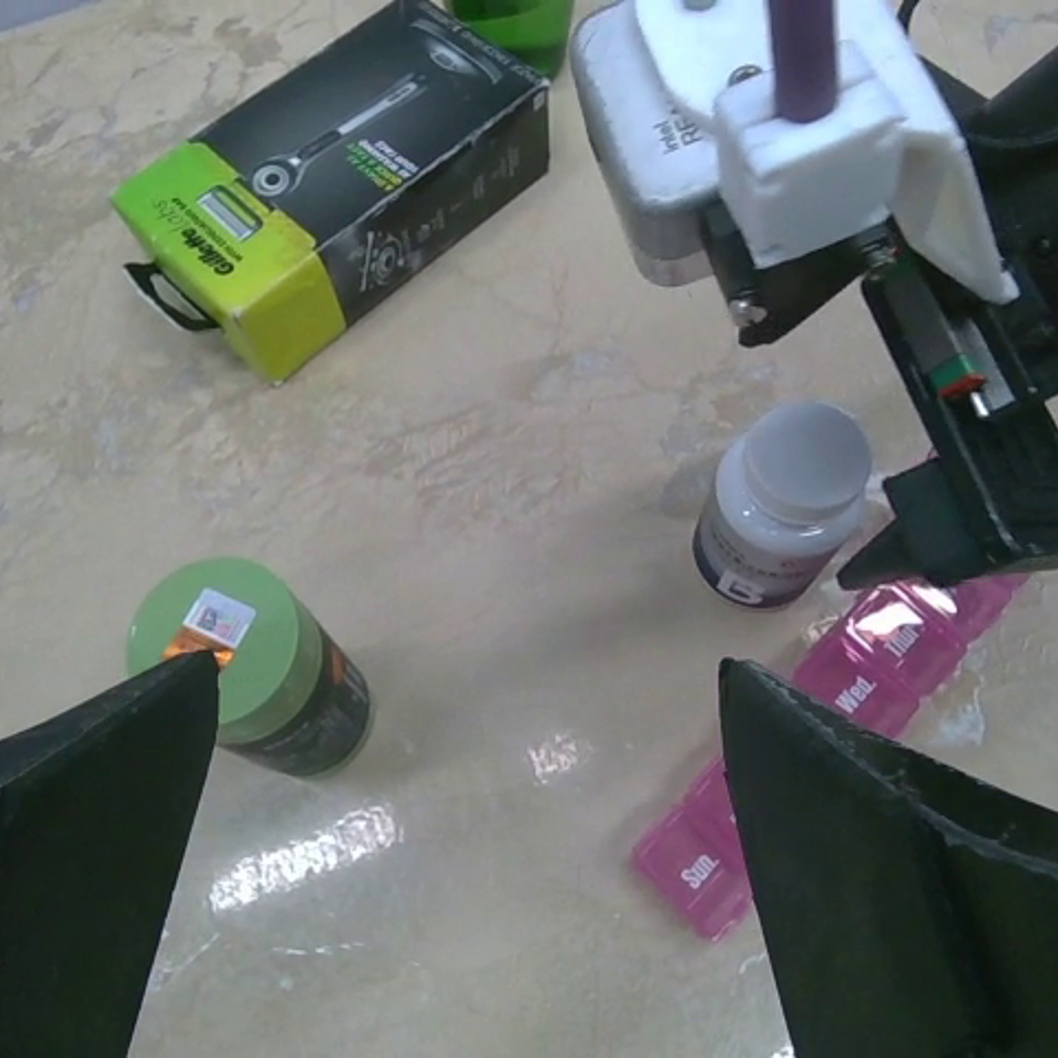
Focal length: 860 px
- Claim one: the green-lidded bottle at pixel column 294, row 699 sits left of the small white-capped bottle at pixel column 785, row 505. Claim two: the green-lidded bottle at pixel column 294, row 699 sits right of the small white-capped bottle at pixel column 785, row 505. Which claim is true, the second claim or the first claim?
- the first claim
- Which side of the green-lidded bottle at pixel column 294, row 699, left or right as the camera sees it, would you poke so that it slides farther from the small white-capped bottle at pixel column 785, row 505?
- right
